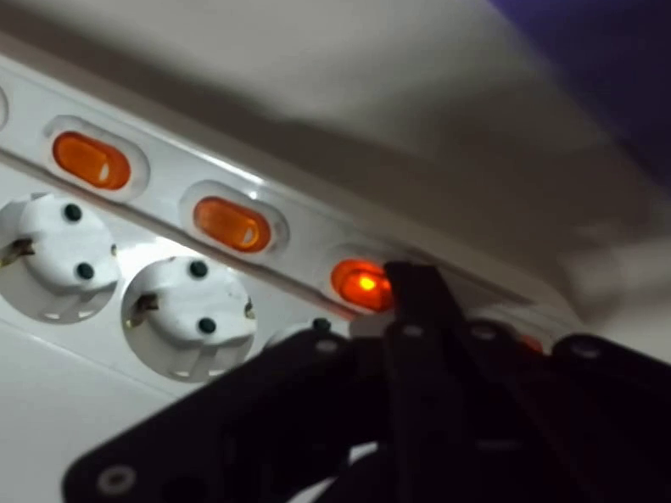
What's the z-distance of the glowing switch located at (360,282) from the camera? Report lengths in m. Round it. 0.18 m
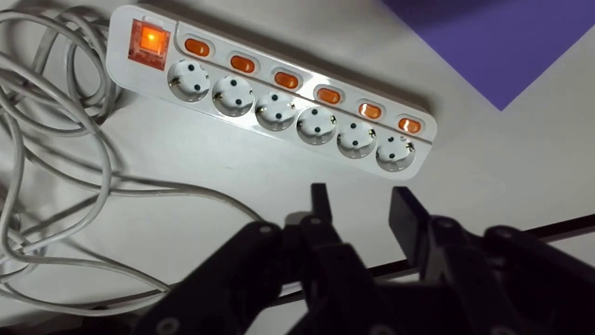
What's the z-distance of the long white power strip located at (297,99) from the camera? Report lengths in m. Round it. 0.32 m
